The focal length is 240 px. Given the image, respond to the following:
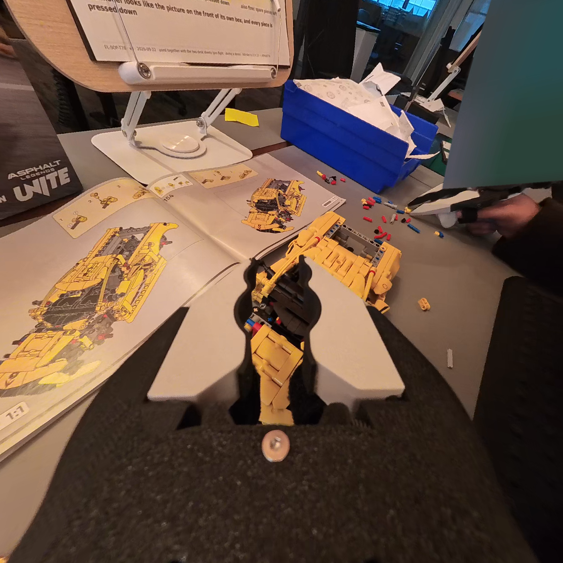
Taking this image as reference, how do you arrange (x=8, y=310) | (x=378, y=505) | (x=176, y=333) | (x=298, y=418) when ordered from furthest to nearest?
(x=8, y=310) → (x=298, y=418) → (x=176, y=333) → (x=378, y=505)

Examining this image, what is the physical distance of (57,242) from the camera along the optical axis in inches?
9.37

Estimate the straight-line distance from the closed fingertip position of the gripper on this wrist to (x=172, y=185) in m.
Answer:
0.255

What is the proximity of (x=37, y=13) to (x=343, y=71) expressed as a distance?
58.21 inches

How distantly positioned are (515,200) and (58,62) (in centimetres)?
59.2

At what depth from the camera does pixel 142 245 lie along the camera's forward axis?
0.792 feet

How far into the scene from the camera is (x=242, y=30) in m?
0.303

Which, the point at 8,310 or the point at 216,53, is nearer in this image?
the point at 8,310

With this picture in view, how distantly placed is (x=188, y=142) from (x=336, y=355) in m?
0.468

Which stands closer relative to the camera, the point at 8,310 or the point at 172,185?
the point at 8,310

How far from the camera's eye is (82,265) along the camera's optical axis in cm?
22.8

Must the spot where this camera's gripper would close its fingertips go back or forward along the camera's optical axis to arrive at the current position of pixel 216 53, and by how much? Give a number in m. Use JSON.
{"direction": "forward", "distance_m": 0.135}

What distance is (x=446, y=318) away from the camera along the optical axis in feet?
1.008

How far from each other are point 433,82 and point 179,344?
3277 mm

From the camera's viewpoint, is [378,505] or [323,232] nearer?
[378,505]

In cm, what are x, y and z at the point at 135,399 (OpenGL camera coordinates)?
(-3.8, -3.1, -6.2)

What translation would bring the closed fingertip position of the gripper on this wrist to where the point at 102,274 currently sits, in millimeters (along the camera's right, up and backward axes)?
(-172, -8, -73)

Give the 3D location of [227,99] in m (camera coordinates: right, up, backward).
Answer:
(-0.088, 0.298, -0.388)

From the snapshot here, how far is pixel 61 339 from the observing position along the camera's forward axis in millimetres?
191

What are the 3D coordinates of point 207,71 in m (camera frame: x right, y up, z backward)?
(-0.086, 0.245, -0.275)

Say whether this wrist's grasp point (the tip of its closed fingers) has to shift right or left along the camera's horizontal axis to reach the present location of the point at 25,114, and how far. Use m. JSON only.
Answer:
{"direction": "left", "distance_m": 0.243}

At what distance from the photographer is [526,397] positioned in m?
0.234

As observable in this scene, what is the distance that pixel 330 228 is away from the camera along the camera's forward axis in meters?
0.295

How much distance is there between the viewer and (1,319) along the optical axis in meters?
0.191

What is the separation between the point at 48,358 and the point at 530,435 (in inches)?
16.06

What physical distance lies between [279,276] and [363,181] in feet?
1.211

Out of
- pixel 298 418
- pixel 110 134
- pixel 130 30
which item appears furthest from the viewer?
pixel 110 134
